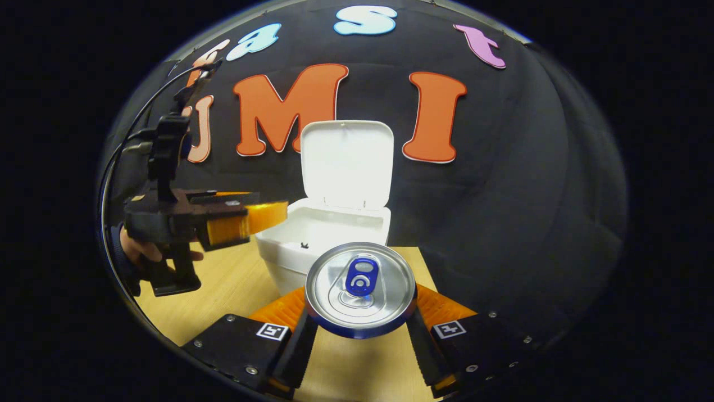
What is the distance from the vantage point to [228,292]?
0.33 meters

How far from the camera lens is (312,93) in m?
0.37

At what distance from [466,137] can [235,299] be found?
0.79 meters

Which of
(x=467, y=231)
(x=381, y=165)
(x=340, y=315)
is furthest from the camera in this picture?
(x=467, y=231)

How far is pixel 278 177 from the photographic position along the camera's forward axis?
0.51 m

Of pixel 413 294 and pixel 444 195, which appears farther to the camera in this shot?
pixel 444 195

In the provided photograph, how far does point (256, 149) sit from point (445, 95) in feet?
1.81

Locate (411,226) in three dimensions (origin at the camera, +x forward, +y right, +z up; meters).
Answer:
(0.573, 0.181, -0.097)

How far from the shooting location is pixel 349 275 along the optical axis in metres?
0.10

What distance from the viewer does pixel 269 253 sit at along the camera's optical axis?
212mm

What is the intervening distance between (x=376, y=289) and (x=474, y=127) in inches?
20.30

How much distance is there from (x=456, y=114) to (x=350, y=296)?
503 mm

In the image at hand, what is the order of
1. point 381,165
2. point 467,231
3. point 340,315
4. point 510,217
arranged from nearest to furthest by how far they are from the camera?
point 340,315 < point 381,165 < point 510,217 < point 467,231

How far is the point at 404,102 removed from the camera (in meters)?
0.37

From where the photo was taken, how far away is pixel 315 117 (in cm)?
40.4

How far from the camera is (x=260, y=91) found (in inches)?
13.91

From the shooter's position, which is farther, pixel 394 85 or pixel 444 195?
pixel 444 195

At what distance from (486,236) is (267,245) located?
644 mm

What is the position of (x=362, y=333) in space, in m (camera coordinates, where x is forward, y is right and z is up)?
(0.073, 0.003, -0.082)

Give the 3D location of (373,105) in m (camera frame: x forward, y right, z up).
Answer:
(0.386, 0.041, 0.267)

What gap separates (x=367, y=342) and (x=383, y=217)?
30.5 centimetres

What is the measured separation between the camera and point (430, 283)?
0.44 m

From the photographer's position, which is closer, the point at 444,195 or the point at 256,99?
the point at 256,99
